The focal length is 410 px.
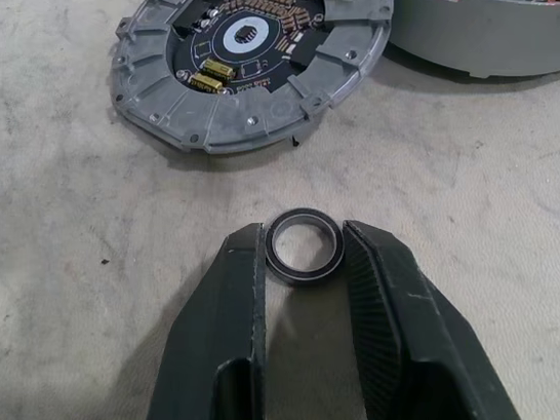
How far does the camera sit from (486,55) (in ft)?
0.39

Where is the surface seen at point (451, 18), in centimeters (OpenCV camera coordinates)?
(4.8, -5.4, 11.5)

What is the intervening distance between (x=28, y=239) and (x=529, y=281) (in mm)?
128

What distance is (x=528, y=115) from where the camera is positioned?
12.6 centimetres

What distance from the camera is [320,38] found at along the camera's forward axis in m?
0.12

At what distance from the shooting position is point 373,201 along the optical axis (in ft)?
0.36

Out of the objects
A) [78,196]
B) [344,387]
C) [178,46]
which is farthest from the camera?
[178,46]

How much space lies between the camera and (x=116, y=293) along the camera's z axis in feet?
0.32

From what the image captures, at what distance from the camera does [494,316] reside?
0.309 ft

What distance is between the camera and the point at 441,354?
0.196 ft

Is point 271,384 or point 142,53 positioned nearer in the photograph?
point 271,384

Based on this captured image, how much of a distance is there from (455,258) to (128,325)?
80 mm

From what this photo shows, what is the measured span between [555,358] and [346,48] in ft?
0.29

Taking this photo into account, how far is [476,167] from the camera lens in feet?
0.38

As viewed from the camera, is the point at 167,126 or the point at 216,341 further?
the point at 167,126

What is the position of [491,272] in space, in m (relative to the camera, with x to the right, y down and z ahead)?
(0.051, 0.015, 0.100)

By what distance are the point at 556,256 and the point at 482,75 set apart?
57mm

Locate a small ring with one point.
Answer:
(305, 252)
